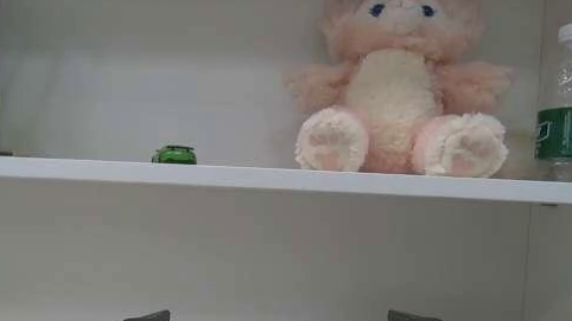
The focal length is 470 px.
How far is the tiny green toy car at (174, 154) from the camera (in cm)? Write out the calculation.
True size ~ 4.4 cm
Edge pixels: (153, 154), (195, 154)
Apparent size = 195 - 153 = 42 px
Depth = focal length * true size / apparent size = 470 * 4.4 / 42 = 49.2 cm
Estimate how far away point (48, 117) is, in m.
0.658
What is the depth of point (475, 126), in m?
0.418
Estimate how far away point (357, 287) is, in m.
0.652
